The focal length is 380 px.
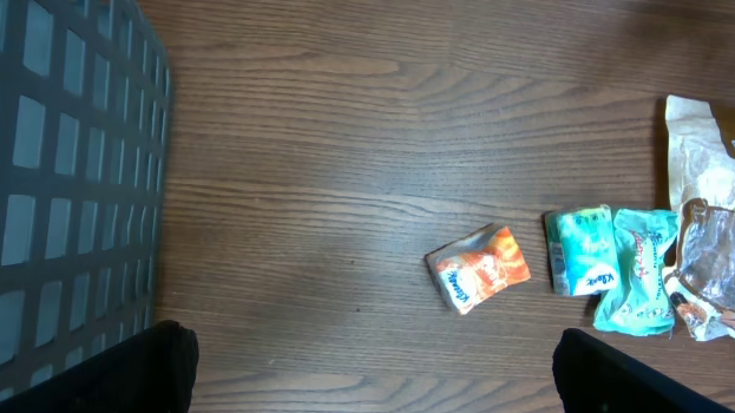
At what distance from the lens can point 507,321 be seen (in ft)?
1.148

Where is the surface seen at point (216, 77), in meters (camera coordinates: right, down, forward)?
(-0.132, -0.113, 0.336)

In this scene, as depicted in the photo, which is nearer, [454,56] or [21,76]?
[21,76]

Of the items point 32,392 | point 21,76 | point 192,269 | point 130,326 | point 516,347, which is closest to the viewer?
point 32,392

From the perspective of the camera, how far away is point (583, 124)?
36.5 centimetres

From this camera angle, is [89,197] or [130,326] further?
[130,326]

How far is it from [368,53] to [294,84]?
0.073 meters

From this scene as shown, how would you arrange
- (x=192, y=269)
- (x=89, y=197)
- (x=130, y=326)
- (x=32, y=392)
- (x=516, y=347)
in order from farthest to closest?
1. (x=516, y=347)
2. (x=192, y=269)
3. (x=130, y=326)
4. (x=89, y=197)
5. (x=32, y=392)

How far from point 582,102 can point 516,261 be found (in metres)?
0.174

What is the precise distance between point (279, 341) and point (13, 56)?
26.5 cm

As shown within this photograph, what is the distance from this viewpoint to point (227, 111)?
1.100 ft

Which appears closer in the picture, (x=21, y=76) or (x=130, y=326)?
(x=21, y=76)

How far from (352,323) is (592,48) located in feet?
1.146

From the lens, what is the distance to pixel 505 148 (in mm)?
357

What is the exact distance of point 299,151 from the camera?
33.9 centimetres

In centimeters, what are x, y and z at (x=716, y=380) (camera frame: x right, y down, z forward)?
(34.1, 17.0, 36.5)

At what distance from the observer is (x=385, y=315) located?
0.340 metres

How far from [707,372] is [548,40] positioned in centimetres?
35.8

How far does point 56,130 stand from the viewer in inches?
6.24

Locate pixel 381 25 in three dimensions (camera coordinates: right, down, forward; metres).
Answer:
(0.013, -0.166, 0.351)

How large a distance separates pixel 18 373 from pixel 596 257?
37.8 centimetres

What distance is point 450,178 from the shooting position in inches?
13.80

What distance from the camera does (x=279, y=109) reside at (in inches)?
13.36
